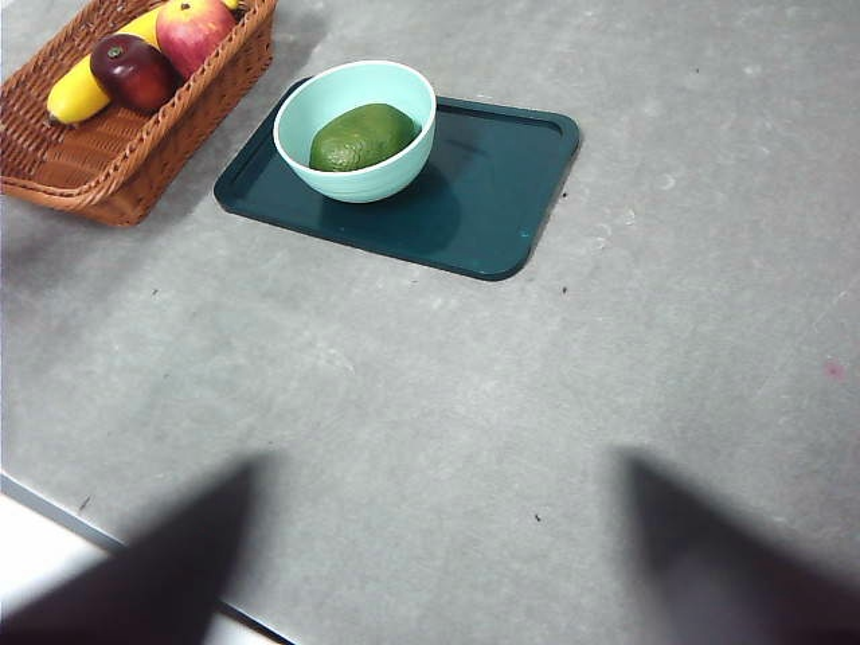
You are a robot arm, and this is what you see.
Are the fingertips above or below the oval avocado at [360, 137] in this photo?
below
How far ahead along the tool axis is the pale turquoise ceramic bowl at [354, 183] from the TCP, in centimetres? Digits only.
31.4
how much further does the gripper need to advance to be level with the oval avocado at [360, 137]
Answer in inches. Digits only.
13.8
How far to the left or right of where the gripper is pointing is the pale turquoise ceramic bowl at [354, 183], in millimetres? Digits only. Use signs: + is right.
-59
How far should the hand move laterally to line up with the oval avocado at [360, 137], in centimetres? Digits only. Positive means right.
-5.8
